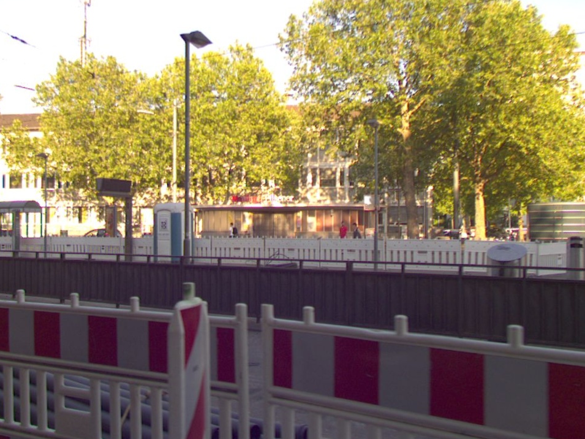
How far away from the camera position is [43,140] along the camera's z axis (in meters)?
53.7

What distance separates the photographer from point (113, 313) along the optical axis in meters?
9.95

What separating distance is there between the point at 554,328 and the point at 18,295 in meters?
9.21

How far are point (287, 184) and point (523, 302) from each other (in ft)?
160

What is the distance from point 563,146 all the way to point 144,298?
38864mm

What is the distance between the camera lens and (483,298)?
7574 millimetres

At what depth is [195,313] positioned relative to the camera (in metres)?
9.53

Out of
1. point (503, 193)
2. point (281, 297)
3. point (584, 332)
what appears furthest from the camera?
point (503, 193)

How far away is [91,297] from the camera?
34.5 feet

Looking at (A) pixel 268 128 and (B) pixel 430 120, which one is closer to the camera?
(B) pixel 430 120

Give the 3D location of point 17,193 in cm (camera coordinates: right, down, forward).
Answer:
(-3009, -280, 6359)

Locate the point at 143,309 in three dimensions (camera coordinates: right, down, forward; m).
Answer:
(-2.61, 1.54, 10.39)

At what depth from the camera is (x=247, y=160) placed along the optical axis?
62446mm

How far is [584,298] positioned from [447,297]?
1.42 meters

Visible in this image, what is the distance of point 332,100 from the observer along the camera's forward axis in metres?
36.3

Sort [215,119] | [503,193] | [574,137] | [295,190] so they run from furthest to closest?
[503,193]
[295,190]
[215,119]
[574,137]

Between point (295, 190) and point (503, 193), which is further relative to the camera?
point (503, 193)

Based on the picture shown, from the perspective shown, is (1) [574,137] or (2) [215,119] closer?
(1) [574,137]

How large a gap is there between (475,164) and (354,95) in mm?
14935

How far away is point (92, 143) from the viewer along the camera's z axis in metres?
48.9

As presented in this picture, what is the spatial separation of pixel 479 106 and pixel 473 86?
7.27 meters

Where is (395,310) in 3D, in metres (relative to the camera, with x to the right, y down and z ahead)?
(1.28, 1.13, 8.02)

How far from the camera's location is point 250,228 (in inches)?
1711
